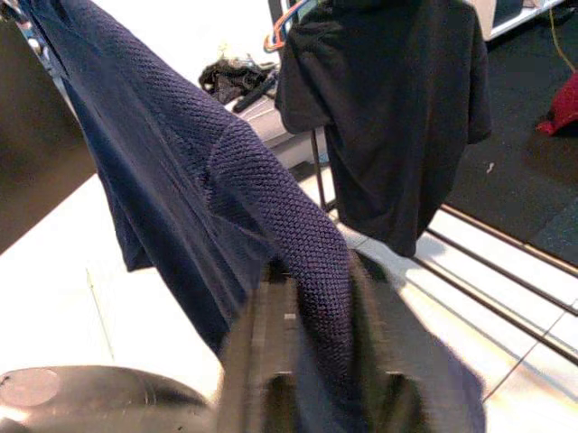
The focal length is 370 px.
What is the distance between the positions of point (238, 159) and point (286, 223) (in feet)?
0.065

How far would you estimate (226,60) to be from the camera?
1.275 metres

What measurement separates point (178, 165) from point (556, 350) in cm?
97.9

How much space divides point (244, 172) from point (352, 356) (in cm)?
4.9

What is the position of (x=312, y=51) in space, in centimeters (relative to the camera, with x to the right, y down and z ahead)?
(4.7, -32.9, 74.6)

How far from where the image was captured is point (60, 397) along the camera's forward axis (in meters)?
0.292

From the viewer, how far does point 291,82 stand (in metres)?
0.781

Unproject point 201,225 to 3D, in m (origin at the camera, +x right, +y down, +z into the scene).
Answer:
(-0.034, 0.005, 0.141)

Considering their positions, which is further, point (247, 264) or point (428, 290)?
point (428, 290)

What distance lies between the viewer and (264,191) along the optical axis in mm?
85

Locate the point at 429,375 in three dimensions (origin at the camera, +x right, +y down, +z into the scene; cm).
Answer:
(2.5, 2.9, 6.5)

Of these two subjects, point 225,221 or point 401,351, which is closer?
point 401,351

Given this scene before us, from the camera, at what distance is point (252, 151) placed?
0.086 meters

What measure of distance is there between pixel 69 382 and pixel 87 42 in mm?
286

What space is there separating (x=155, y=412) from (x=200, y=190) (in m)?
0.306

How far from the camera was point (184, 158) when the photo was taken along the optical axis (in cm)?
10.7

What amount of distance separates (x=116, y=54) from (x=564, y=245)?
1157mm

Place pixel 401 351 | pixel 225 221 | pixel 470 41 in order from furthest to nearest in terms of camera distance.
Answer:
pixel 470 41, pixel 225 221, pixel 401 351

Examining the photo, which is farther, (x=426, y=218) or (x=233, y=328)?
(x=426, y=218)

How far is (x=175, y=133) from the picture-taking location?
0.104m

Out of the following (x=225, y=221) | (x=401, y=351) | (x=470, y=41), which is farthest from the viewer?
(x=470, y=41)

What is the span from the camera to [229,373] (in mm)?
69

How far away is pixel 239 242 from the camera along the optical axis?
0.110 meters
